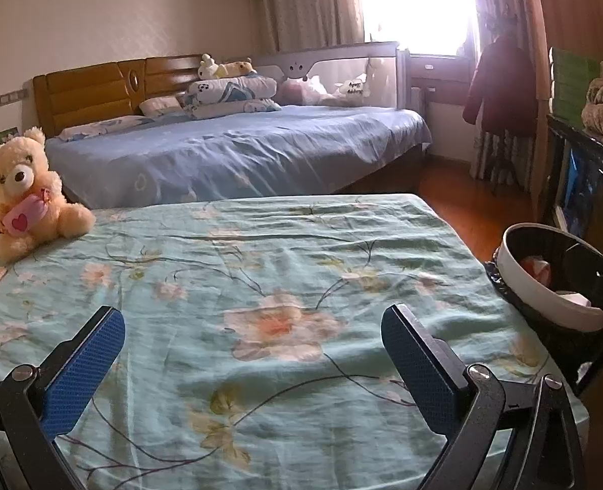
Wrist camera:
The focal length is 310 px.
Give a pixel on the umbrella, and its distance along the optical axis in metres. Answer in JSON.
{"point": null, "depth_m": null}
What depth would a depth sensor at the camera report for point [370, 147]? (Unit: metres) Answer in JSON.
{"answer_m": 1.22}
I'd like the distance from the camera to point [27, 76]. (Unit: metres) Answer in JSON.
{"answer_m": 1.42}
